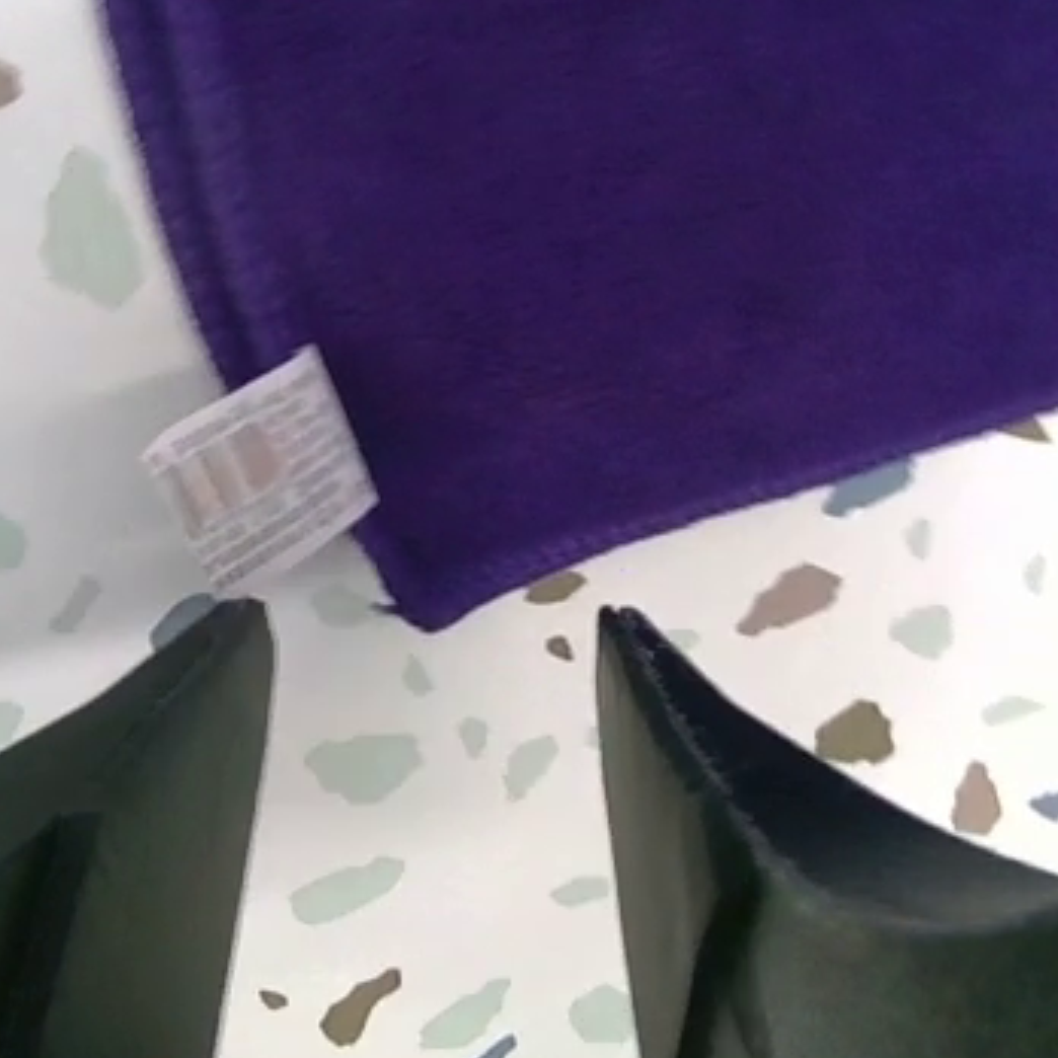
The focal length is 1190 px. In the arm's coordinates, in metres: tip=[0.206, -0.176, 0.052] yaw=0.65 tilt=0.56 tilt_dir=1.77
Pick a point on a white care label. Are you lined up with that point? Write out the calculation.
White care label: at (262, 469)
Spot straight below the gripper: (374, 517)
Error right in the picture ≈ -0.018 m
Error up in the picture ≈ 0.013 m
Picture right, in the arm's axes = (cos(yaw), sin(yaw)) = (cos(0.65), sin(0.65)) = (0.796, 0.605)
Picture up, in the arm's axes = (-sin(yaw), cos(yaw)) = (-0.605, 0.796)
Move = error right * picture right + error up * picture up = -0.018 * (0.796, 0.605) + 0.013 * (-0.605, 0.796) = (-0.022, -0.001) m
Goal = tip + move = (0.206, -0.176) + (-0.022, -0.001) = (0.184, -0.177) m
Distance to move = sqrt((-0.022)^2 + (-0.001)^2) = 0.022 m
Lined up (within 0.02 m)? 0.022 >= 0.02, so no
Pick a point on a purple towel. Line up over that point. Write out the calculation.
Purple towel: at (728, 101)
Spot straight below the gripper: (374, 517)
Error right in the picture ≈ 0.054 m
Error up in the picture ≈ 0.061 m
Picture right, in the arm's axes = (cos(yaw), sin(yaw)) = (cos(0.65), sin(0.65)) = (0.796, 0.605)
Picture up, in the arm's axes = (-sin(yaw), cos(yaw)) = (-0.605, 0.796)
Move = error right * picture right + error up * picture up = 0.054 * (0.796, 0.605) + 0.061 * (-0.605, 0.796) = (0.006, 0.081) m
Goal = tip + move = (0.206, -0.176) + (0.006, 0.081) = (0.212, -0.095) m
Distance to move = sqrt(0.006^2 + 0.081^2) = 0.081 m
Lined up before the move (within 0.02 m)? 0.081 >= 0.02, so no
